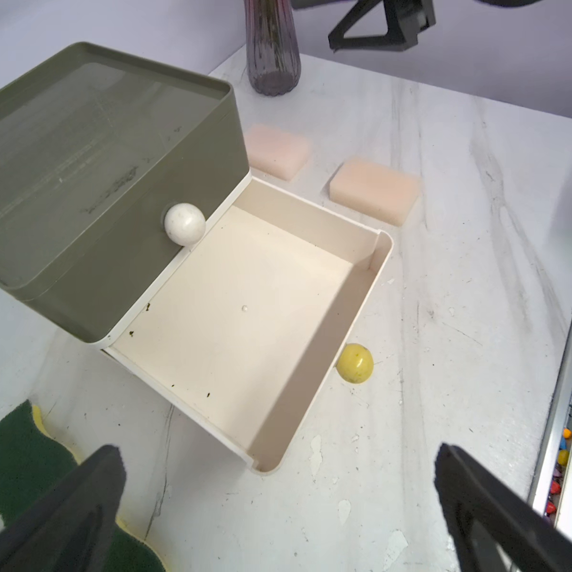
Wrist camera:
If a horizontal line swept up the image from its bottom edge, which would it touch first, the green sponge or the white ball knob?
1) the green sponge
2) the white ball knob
1
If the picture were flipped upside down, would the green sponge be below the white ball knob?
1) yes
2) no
2
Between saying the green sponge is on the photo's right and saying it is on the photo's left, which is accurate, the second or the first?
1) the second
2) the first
1
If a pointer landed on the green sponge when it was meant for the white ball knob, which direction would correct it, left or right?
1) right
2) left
1
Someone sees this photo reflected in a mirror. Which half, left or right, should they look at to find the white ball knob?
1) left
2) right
2
